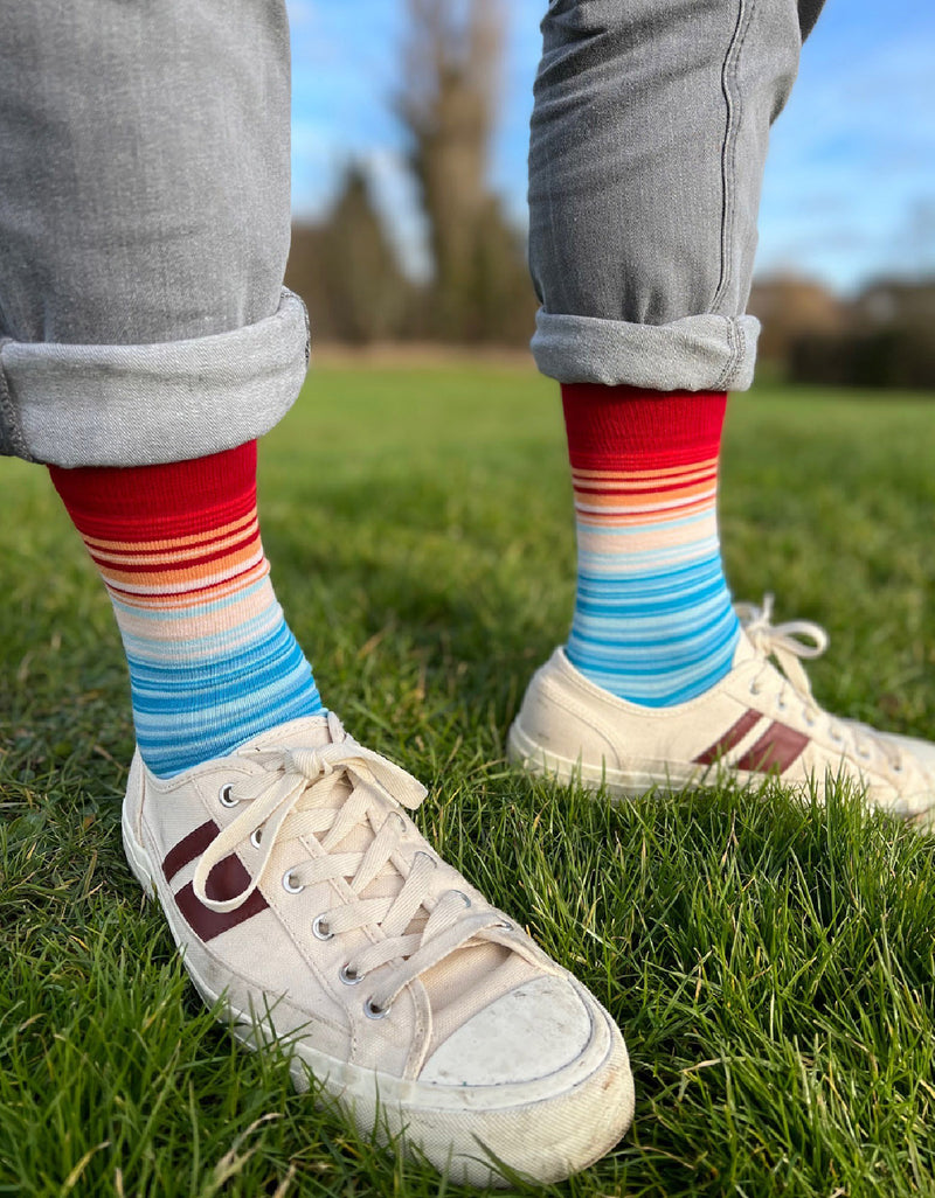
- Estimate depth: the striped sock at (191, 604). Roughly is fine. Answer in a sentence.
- From the viewpoint of this photo, the striped sock at (191, 604) is 62 centimeters away.
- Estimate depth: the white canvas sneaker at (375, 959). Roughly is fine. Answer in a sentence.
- From the viewpoint of this photo, the white canvas sneaker at (375, 959) is 58 centimeters away.
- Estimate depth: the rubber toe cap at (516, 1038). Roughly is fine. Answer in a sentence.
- From the viewpoint of this photo, the rubber toe cap at (516, 1038) is 55 centimeters away.
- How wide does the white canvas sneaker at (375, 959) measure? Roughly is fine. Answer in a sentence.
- The physical width of the white canvas sneaker at (375, 959) comes out to 10 centimeters.
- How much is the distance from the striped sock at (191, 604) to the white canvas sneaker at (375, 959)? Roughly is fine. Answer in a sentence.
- The vector from the striped sock at (191, 604) to the white canvas sneaker at (375, 959) has a length of 17 centimeters.
